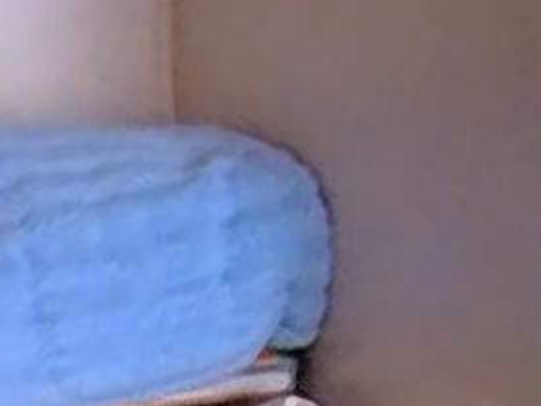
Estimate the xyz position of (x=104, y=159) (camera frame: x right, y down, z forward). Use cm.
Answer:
(-10.5, -2.7, 91.3)

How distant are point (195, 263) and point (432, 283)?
0.512 ft

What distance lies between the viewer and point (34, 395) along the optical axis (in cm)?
80.7

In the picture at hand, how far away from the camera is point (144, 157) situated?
91.8cm

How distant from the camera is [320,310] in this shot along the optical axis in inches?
37.00

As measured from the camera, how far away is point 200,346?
847mm

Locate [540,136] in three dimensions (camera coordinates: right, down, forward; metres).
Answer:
(0.147, -0.037, 0.799)

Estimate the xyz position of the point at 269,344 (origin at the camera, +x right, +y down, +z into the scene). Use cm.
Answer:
(-0.1, 9.2, 94.0)

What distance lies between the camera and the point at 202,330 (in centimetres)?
85.0

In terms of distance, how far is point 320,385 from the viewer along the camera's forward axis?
0.950 m

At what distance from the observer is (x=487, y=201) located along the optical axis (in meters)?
0.854

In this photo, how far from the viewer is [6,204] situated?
2.808ft

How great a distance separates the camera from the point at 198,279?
0.854 meters
